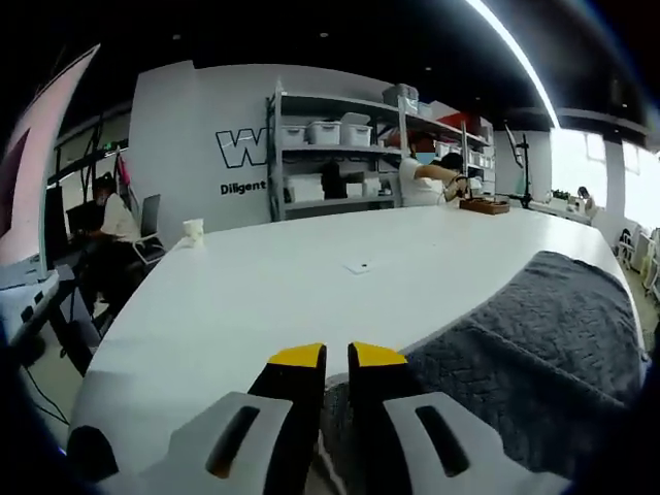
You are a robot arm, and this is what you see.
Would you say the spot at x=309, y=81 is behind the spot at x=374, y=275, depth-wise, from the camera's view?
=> yes
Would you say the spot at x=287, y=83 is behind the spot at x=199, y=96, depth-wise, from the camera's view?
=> yes
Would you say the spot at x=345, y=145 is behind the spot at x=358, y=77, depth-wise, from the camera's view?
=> no
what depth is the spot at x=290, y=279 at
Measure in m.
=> 0.38
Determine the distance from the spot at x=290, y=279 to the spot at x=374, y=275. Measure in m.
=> 0.15
